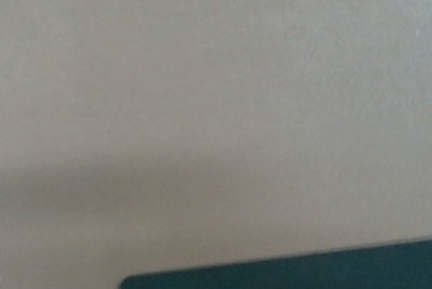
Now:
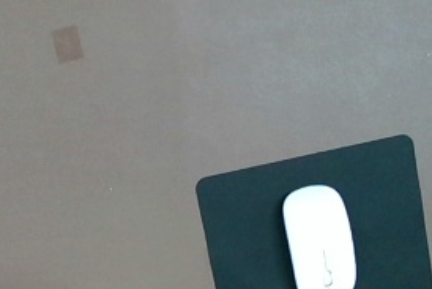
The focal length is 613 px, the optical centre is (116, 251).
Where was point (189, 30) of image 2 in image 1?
[107, 45]
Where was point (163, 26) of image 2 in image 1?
[65, 36]
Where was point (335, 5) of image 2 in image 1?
[361, 3]
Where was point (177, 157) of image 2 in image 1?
[87, 242]
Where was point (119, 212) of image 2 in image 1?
out of view
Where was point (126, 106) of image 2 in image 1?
[12, 161]
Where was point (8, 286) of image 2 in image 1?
out of view
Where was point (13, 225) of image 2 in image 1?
out of view
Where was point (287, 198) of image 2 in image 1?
out of view
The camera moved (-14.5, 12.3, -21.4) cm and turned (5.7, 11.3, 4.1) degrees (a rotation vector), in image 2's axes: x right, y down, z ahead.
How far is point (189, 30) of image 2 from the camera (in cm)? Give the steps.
Match in image 1: (107, 45)
Lens distortion: small
Corrected for the turn = (107, 45) rotated by (-5.7, -11.3, -4.1) degrees = (-27, 112)
Shift in x = -27 - 189 = -216 px
Pixels from centre = -27 - 116 = -143 px
Depth = (focal length · move right - pixels from centre · move ahead) / shift = (613 · (-14.5) - (-143) · (-21.4)) / (-216) = (-8888.5 - 3060.2) / (-216) = -11948.7 / (-216) = 55.3 cm
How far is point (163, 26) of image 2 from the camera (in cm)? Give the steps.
Match in image 1: (65, 36)
Lens distortion: small
Corrected for the turn = (65, 36) rotated by (-5.7, -11.3, -4.1) degrees = (-70, 104)
Shift in x = -70 - 163 = -233 px
Pixels from centre = -70 - 116 = -186 px
Depth = (focal length · move right - pixels from centre · move ahead) / shift = (613 · (-14.5) - (-186) · (-21.4)) / (-233) = (-8888.5 - 3980.4) / (-233) = -12868.9 / (-233) = 55.2 cm
